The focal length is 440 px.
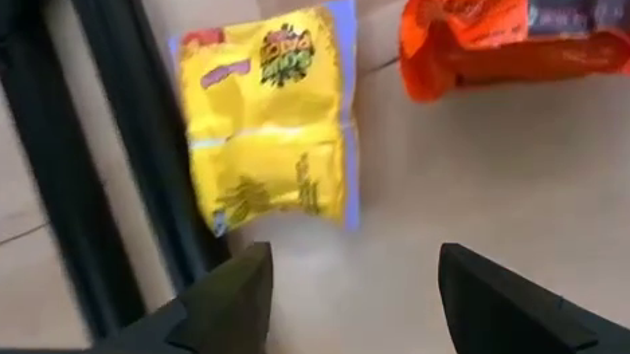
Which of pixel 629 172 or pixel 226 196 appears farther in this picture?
pixel 226 196

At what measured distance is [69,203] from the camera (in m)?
0.203

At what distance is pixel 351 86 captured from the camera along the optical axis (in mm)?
163

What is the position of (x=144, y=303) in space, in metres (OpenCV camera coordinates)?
(-0.080, 0.059, 0.202)

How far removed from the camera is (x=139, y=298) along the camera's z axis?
0.661ft

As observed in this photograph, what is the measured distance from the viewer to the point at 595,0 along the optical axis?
0.116 meters

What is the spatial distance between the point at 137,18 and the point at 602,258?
205mm

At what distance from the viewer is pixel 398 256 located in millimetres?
168

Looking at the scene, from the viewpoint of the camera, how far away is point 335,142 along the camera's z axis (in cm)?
16.3

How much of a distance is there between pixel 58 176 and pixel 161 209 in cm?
5.9

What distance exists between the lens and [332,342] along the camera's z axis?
180mm

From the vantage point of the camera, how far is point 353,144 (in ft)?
0.550

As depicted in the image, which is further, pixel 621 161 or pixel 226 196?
pixel 226 196

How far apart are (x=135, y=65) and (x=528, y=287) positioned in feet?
0.571

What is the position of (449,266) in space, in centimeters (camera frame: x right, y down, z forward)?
(3.0, 2.0, 9.5)

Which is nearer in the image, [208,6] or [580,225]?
[580,225]

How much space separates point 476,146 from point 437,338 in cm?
7.5
